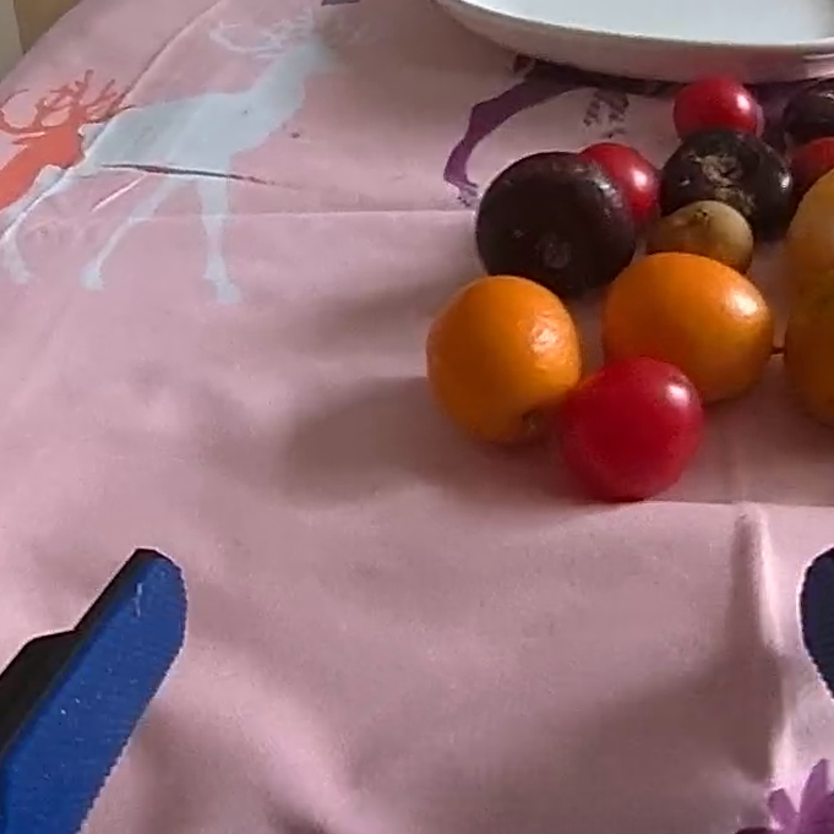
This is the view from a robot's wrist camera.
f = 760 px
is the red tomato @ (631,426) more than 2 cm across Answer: yes
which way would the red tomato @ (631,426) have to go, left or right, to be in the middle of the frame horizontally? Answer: left
